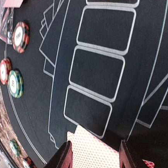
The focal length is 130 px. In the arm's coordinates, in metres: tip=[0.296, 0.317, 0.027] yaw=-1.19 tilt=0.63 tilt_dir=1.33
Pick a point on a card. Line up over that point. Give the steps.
Card: at (91, 154)
Spot straight below the gripper: (103, 141)
Error right in the picture ≈ -0.012 m
Error up in the picture ≈ -0.018 m
Picture right, in the arm's axes = (cos(yaw), sin(yaw)) = (cos(-1.19), sin(-1.19)) = (0.372, -0.928)
Picture up, in the arm's axes = (-sin(yaw), cos(yaw)) = (0.928, 0.372)
Move = error right × picture right + error up × picture up = -0.012 × (0.372, -0.928) + (-0.018) × (0.928, 0.372) = (-0.021, 0.004) m
New position = tip + move = (0.296, 0.317) + (-0.021, 0.004) = (0.275, 0.321) m
Distance to move = √((-0.021)² + 0.004²) = 0.021 m
Already lined up (within 0.02 m)? 0.021 ≥ 0.02, so no
